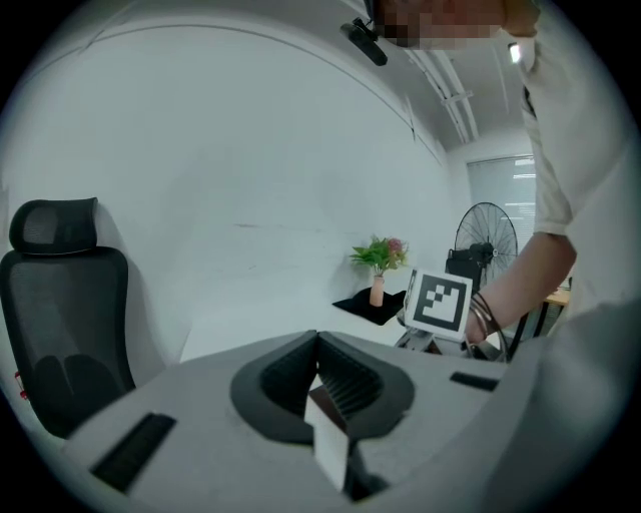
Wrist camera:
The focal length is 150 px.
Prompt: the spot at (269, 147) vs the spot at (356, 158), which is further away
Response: The spot at (356, 158)

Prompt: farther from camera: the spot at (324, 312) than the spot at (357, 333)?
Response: Yes

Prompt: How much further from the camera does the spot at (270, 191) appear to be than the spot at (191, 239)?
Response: About 11.3 cm

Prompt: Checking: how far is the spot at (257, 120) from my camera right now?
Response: About 41.4 cm

